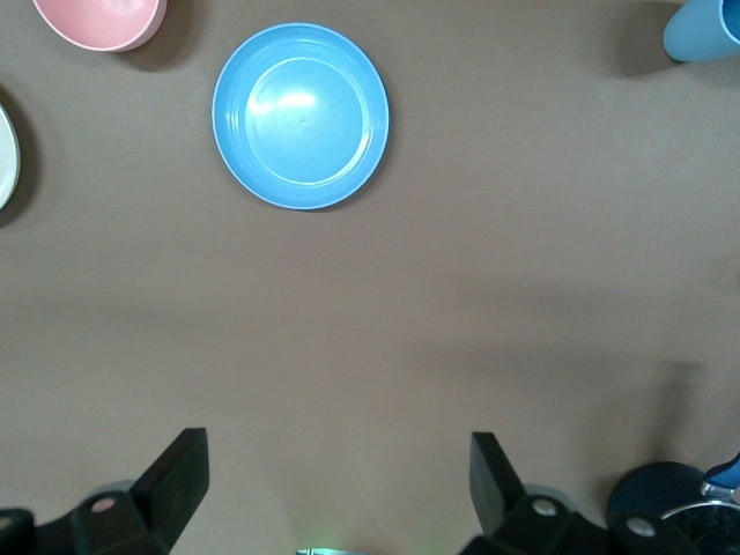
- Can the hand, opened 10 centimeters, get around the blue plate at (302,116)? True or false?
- false
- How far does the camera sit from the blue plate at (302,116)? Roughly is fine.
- 52 centimeters
